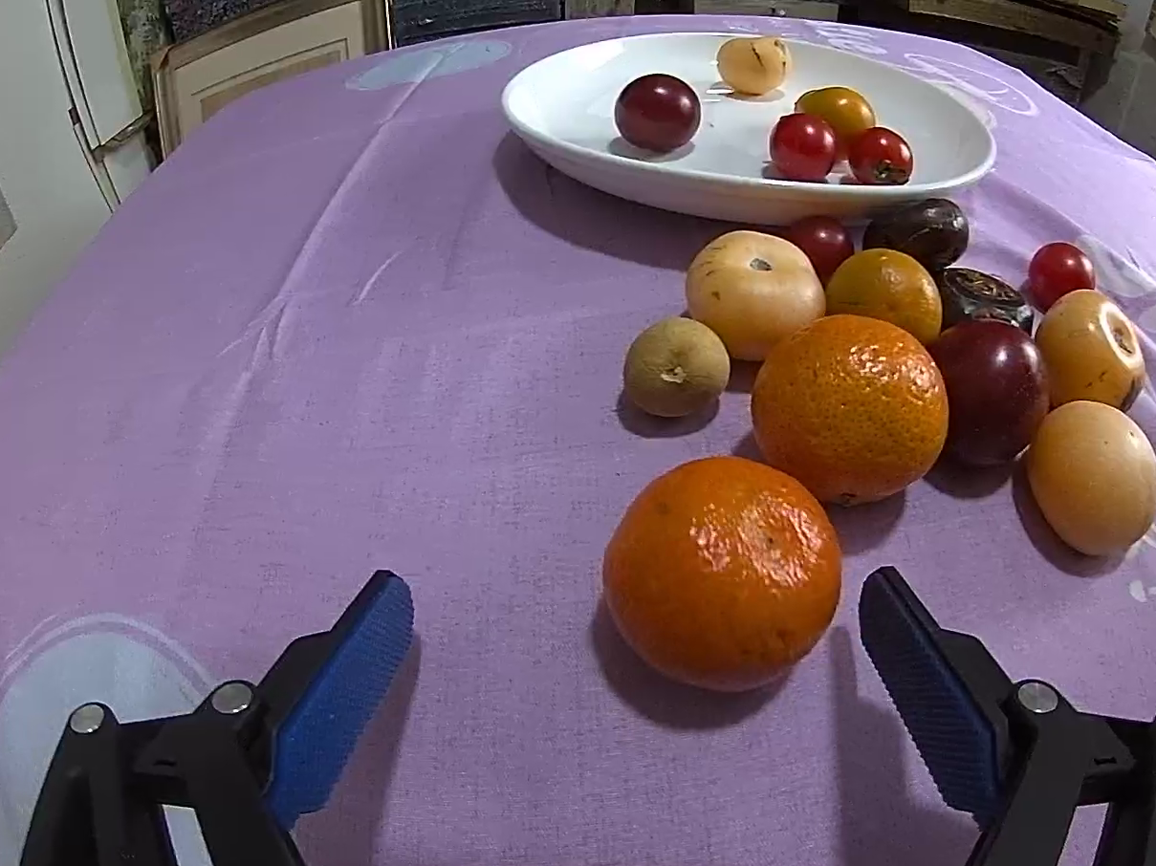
Which way should a wrist camera swing, right or left, to re-center its view from the small brownish round fruit at x=676, y=366 to the pale oval fruit at x=1092, y=476?
a) left b) right
-> b
With a gradient filter shading the upper part of the frame, which of the pale yellow round fruit at x=755, y=294 or the pale oval fruit at x=1092, y=476 receives heavier shading?
a) the pale oval fruit b) the pale yellow round fruit
-> b
If the pale oval fruit at x=1092, y=476 slides right in the image, does the sideways gap between it and the small brownish round fruit at x=676, y=366 get smaller?
a) yes b) no
-> b
Turning the photo upside down by flipping it top to bottom, on which side would the dark red plum at x=990, y=390 appear, right or left?
a) right b) left
-> a
Looking at this photo, which side of the pale yellow round fruit at x=755, y=294 holds the dark red plum at x=990, y=390, left or right?
a) left b) right
-> b
